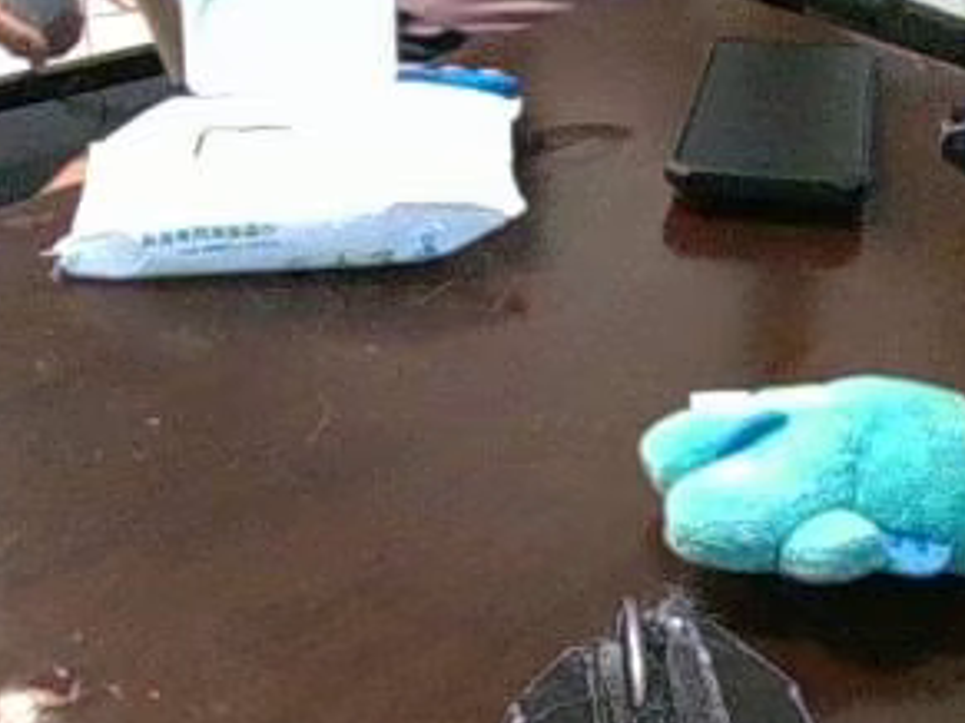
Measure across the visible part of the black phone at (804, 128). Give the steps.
Actual size ≈ 7.3 cm
Edges: (683, 123), (872, 132)
Apparent size = √((872 − 683)² + (132 − 123)²) = 189 px
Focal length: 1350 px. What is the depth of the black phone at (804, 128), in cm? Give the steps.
Depth = focal length × actual size / apparent size = 1350 × 7.3 / 189 = 52.1 cm
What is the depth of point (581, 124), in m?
0.57
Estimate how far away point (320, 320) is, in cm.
46.2
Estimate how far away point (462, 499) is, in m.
0.38
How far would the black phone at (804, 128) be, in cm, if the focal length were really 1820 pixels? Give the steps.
Depth = focal length × actual size / apparent size = 1820 × 7.3 / 189 = 70.3 cm
